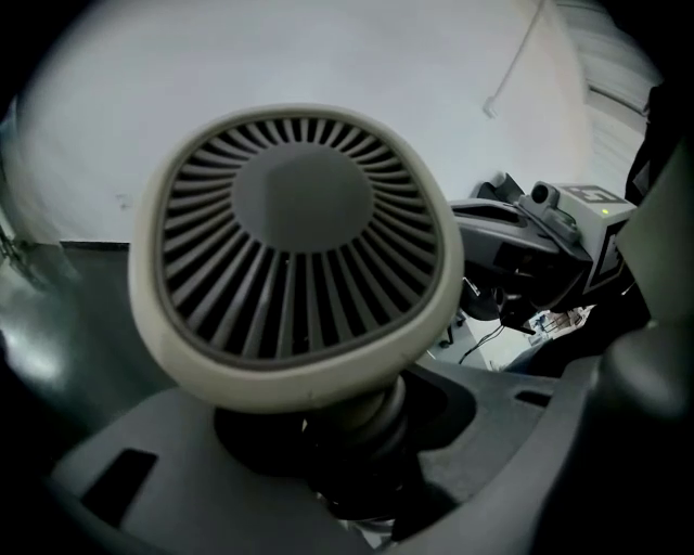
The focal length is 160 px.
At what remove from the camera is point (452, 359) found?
1129 millimetres

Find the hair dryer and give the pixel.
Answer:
(292,250)

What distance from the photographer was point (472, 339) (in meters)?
1.38
